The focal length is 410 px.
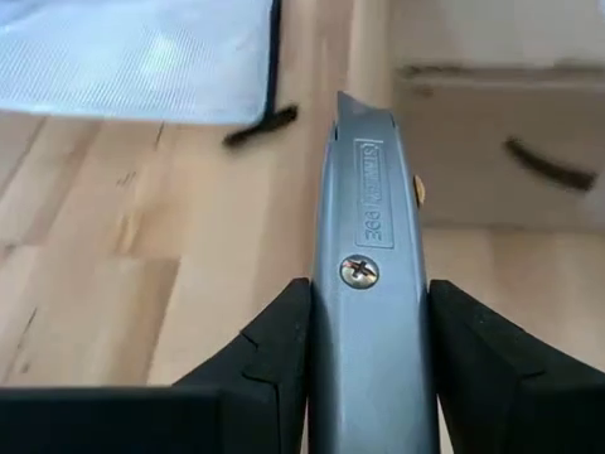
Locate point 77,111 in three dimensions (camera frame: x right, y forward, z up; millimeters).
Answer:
(-166, 316, 86)

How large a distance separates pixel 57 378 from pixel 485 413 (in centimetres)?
21.9

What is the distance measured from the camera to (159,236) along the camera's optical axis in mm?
252

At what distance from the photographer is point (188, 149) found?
28.6 cm

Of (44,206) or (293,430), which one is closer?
(293,430)

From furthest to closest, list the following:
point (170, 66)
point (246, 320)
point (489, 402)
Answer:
point (170, 66), point (246, 320), point (489, 402)

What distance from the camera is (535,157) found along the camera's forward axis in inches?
6.79

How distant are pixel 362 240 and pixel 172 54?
0.301 m

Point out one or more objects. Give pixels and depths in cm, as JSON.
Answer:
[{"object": "grey utility knife", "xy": [364, 189], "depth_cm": 10.8}]

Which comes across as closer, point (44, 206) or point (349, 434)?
point (349, 434)

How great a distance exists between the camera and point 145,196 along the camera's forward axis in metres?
0.270

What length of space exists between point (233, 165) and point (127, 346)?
125 mm

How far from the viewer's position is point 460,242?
8.99 inches

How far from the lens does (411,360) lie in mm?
81

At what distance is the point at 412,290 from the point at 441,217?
0.146 metres

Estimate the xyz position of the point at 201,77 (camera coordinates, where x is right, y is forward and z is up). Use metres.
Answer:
(-0.077, 0.318, 0.114)

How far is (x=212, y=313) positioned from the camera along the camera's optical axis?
0.224 m

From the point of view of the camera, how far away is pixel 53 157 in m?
0.296
